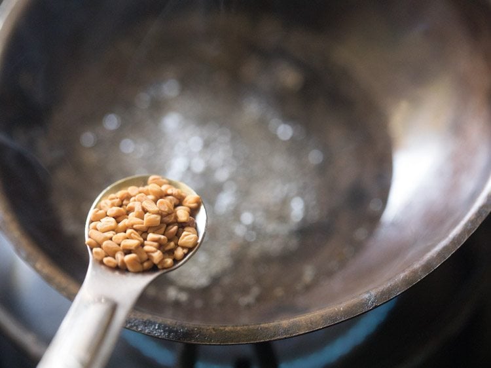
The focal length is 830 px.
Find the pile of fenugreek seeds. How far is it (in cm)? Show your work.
Position in the image: (144, 226)
Endpoints: (86, 243), (199, 207)
Size in pixels = √((199 − 86)² + (243 − 207)²) = 119 px
True size ≈ 2.9 cm
Depth = focal length × true size ÷ size in pixels = 830 × 2.9 ÷ 119 = 20.2 cm
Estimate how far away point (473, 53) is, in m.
0.247
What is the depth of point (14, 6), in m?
0.237
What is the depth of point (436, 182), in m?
0.245
